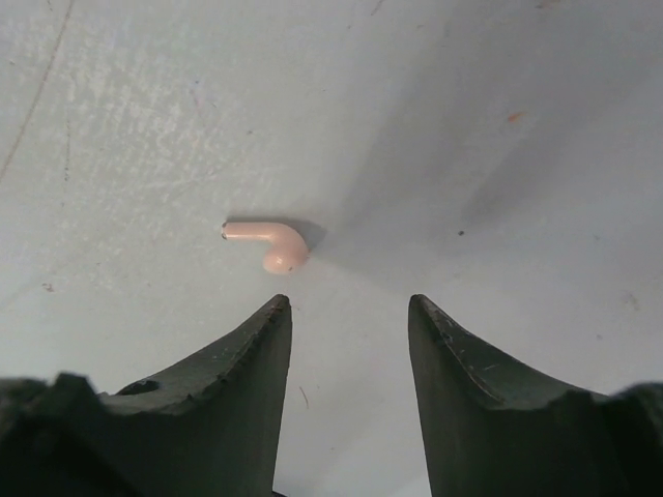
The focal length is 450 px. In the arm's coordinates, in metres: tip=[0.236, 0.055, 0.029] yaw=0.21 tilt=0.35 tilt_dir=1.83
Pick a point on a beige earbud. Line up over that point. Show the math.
Beige earbud: pixel (275, 239)
Going straight down, the gripper lands at: (349, 262)
Error right in the picture ≈ -0.026 m
Error up in the picture ≈ 0.012 m
Picture right, in the arm's axes = (cos(yaw), sin(yaw)) = (cos(0.21), sin(0.21)) = (0.978, 0.208)
Picture up, in the arm's axes = (-sin(yaw), cos(yaw)) = (-0.208, 0.978)
Move = error right × picture right + error up × picture up = -0.026 × (0.978, 0.208) + 0.012 × (-0.208, 0.978) = (-0.028, 0.006) m
Goal = tip + move = (0.236, 0.055) + (-0.028, 0.006) = (0.208, 0.061) m
Distance to move = √((-0.028)² + 0.006²) = 0.029 m
Lined up to begin with (within 0.02 m)? 0.029 ≥ 0.02, so no
